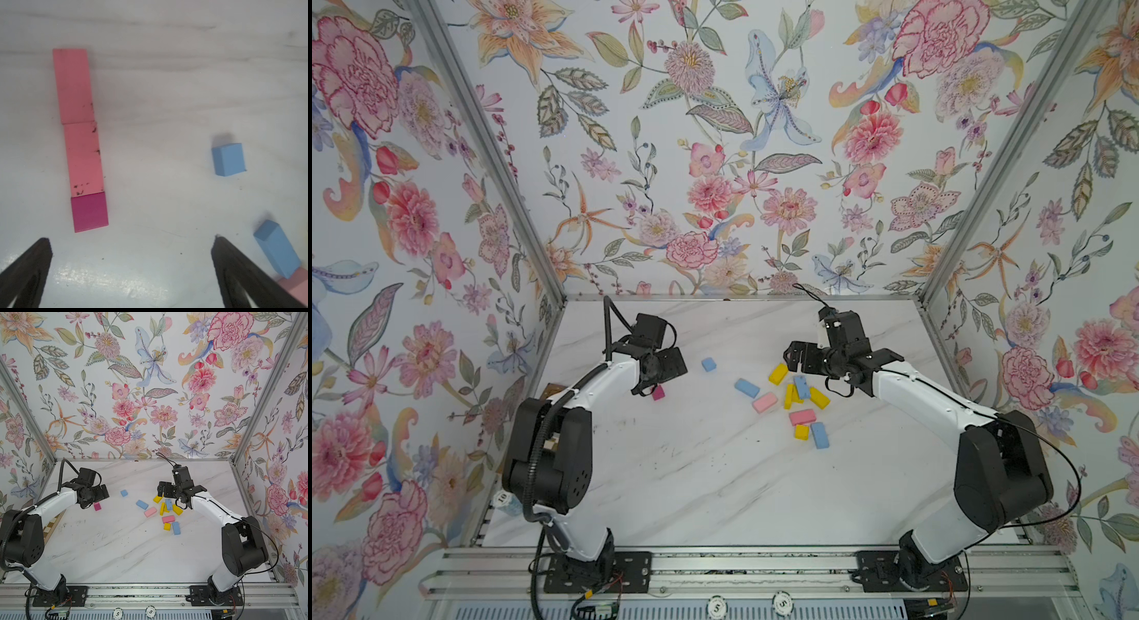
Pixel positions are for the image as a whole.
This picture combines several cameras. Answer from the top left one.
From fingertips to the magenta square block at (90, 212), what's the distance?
roughly 2.7 inches
